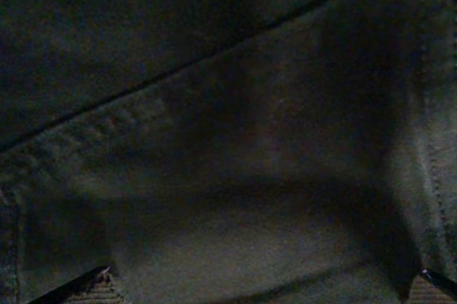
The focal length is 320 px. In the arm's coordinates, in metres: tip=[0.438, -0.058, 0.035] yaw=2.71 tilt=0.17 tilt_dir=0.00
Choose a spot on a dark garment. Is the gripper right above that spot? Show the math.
Dark garment: pixel (271, 150)
Where the gripper would land: (274, 237)
Offset right in the image: about -0.003 m
Offset up in the image: about 0.032 m
Image right, in the arm's axes = (cos(yaw), sin(yaw)) = (cos(2.71), sin(2.71)) = (-0.908, 0.418)
Image up, in the arm's axes = (-sin(yaw), cos(yaw)) = (-0.418, -0.908)
Move = offset right * image right + offset up * image up = -0.003 * (-0.908, 0.418) + 0.032 * (-0.418, -0.908) = (-0.011, -0.030) m
Target = tip + move = (0.438, -0.058) + (-0.011, -0.030) = (0.427, -0.088) m
Distance to move = sqrt((-0.011)^2 + (-0.030)^2) = 0.032 m
Lined up (within 0.02 m)? 0.032 >= 0.02, so no
